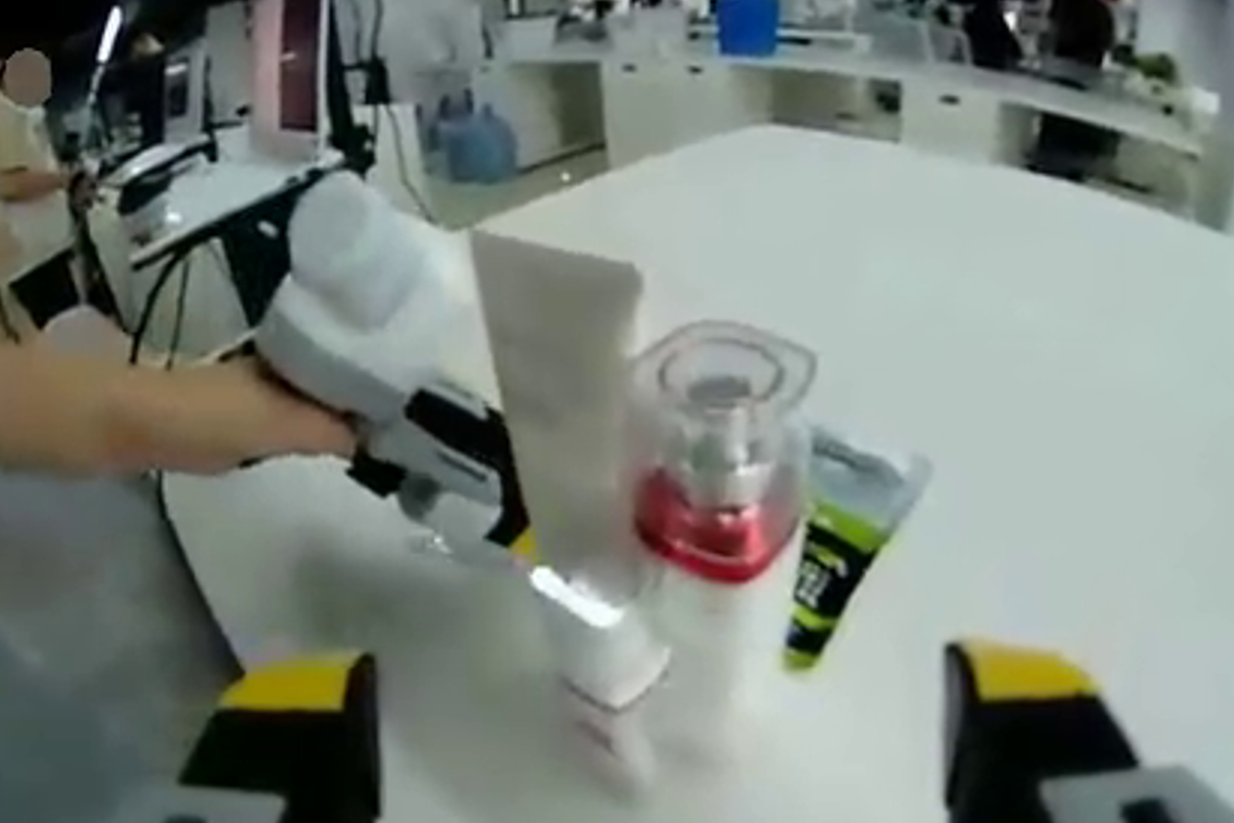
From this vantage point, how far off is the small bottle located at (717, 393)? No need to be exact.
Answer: 14 cm.
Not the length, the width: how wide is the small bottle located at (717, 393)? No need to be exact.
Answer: 4 cm.
